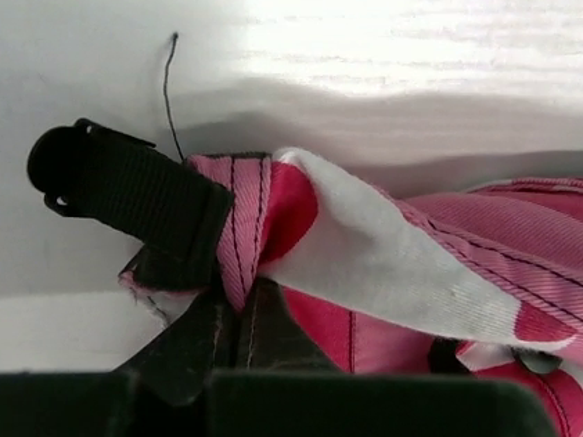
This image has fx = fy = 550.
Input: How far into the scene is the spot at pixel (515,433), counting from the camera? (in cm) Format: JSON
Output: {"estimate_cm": 3.2}
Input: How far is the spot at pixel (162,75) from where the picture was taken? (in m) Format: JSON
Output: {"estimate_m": 0.113}
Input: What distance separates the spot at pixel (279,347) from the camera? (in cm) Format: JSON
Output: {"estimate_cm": 9.0}
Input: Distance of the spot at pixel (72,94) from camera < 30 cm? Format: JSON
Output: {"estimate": true}
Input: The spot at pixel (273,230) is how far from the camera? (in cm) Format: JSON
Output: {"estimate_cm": 12.1}
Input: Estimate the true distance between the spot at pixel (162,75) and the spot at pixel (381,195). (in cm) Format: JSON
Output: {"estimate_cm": 5.4}
